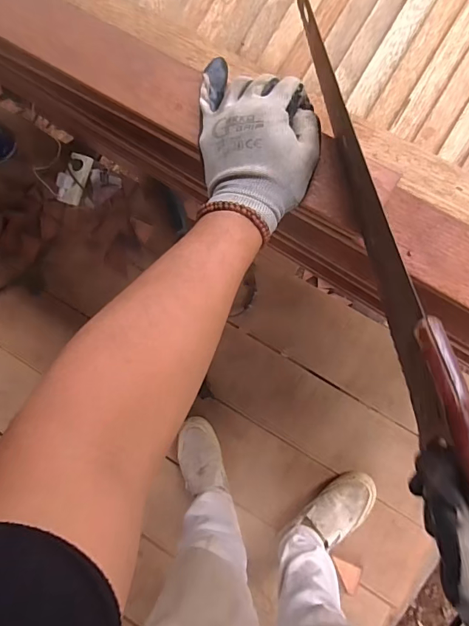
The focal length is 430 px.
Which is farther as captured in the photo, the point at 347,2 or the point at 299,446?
the point at 299,446

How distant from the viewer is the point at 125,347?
0.802 feet

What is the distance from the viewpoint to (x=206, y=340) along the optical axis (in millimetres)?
287

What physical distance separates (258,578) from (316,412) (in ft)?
1.420

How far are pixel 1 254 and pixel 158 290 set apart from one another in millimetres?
1154

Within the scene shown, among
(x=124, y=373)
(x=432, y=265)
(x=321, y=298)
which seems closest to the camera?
(x=124, y=373)

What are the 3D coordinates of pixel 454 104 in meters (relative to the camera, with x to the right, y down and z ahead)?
(0.212, -0.201, 0.393)

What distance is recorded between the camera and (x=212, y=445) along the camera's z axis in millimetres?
1096

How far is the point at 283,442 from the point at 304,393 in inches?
5.28

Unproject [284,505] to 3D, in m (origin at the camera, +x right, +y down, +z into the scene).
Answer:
(0.122, 0.464, 1.090)

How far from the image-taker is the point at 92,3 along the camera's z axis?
1.416 ft

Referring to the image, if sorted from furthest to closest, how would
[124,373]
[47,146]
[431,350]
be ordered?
[47,146], [431,350], [124,373]

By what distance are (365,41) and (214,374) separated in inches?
35.63

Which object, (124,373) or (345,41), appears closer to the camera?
(124,373)

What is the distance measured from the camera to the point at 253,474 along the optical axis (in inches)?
42.39

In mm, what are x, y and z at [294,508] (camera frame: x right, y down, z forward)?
(147, 470, 1085)

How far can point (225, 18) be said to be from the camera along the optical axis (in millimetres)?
426

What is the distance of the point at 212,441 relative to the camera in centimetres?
109.7

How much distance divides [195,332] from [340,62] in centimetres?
32.4

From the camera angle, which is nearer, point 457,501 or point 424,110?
point 457,501

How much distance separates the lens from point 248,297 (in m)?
1.112

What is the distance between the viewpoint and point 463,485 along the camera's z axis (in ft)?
0.891

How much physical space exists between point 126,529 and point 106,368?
78 mm
